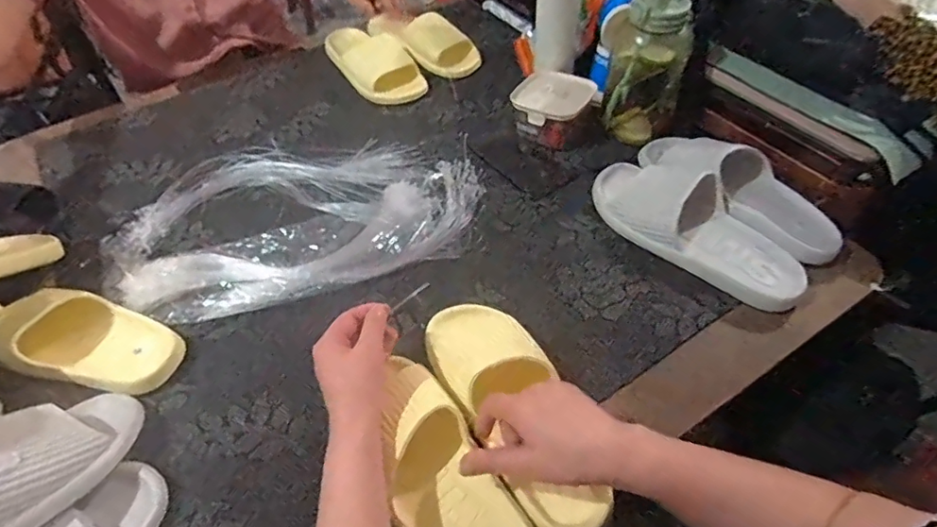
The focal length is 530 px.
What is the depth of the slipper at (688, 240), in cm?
65.0
